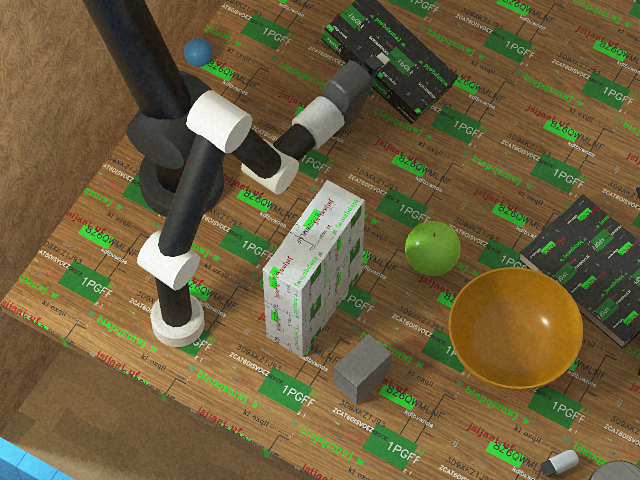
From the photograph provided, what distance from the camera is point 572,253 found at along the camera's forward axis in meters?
2.568

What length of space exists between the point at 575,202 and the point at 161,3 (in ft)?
2.423

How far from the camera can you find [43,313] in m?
2.548

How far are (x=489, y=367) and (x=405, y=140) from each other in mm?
380

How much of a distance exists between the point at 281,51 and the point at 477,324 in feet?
1.751

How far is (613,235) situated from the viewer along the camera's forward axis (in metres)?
2.582

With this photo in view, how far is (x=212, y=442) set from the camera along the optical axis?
3.113m

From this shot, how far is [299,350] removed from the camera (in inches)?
98.46

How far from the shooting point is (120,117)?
9.663 feet

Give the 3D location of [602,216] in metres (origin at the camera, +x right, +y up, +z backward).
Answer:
(0.398, 0.033, -2.596)

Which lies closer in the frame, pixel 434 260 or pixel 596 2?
pixel 434 260

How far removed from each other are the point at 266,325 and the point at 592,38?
2.273 ft

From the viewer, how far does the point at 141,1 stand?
2.307 metres

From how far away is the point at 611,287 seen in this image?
254.3 centimetres

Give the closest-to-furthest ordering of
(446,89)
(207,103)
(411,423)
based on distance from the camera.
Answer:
(207,103) → (411,423) → (446,89)

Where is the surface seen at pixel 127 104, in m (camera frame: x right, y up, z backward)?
(-0.308, 0.217, -2.946)
